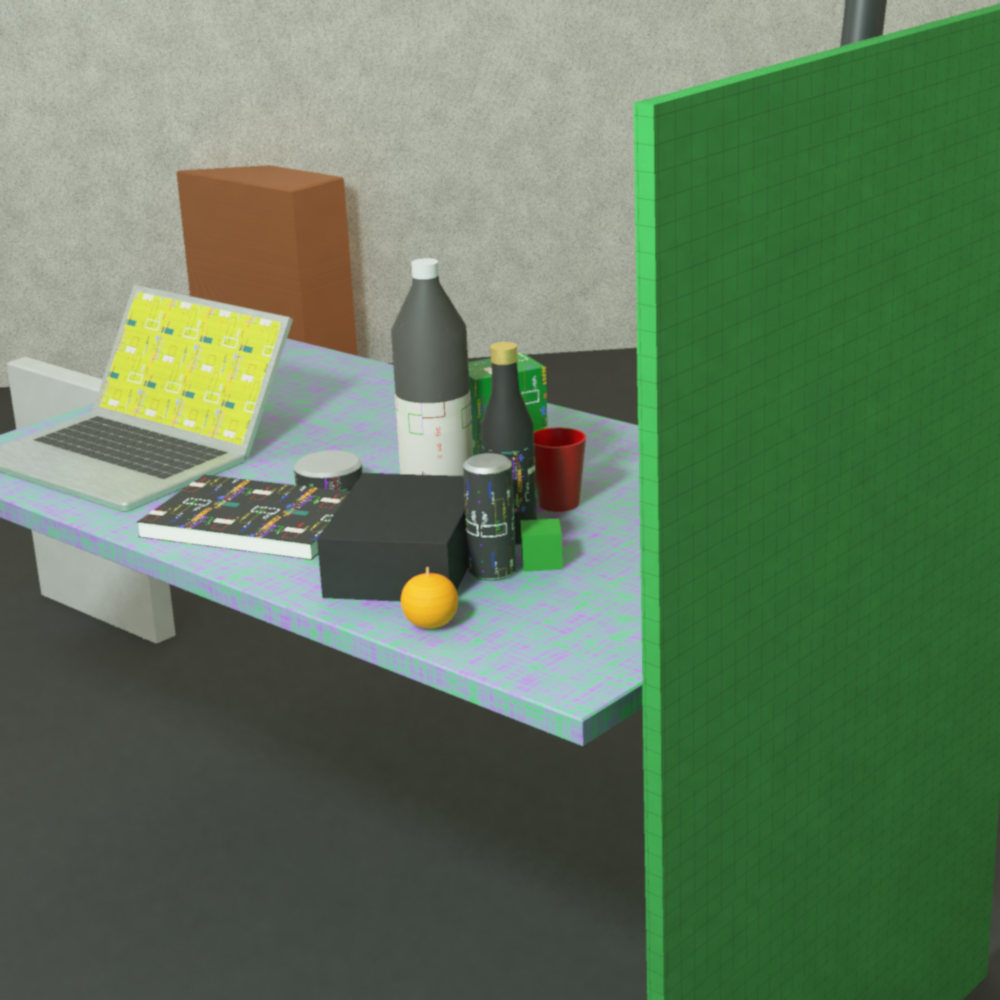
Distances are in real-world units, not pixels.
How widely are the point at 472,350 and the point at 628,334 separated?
16.29 inches

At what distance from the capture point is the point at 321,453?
2.344m

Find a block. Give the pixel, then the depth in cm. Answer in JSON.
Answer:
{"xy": [541, 545], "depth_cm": 205.9}

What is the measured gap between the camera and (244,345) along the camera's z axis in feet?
8.082

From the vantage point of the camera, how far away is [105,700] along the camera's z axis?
3.203m

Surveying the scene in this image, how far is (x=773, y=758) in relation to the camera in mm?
1843

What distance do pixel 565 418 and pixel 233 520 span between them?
54.2cm

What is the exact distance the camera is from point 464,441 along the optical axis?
2177 mm

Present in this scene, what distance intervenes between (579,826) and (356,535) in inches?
36.58

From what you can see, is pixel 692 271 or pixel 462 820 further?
pixel 462 820

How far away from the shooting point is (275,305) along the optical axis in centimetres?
455.2

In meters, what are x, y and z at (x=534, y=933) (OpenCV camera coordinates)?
(0.047, 0.591, 2.527)

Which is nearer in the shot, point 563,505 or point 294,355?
point 563,505

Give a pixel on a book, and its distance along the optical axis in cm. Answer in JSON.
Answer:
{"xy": [245, 516], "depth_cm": 220.2}

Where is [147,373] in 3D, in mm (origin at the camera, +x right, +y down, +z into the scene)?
(-486, -174, 2556)

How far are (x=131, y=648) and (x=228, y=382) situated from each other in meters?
1.061

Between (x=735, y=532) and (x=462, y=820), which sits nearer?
(x=735, y=532)

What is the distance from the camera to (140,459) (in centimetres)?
241.5

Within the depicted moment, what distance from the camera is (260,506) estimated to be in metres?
2.229
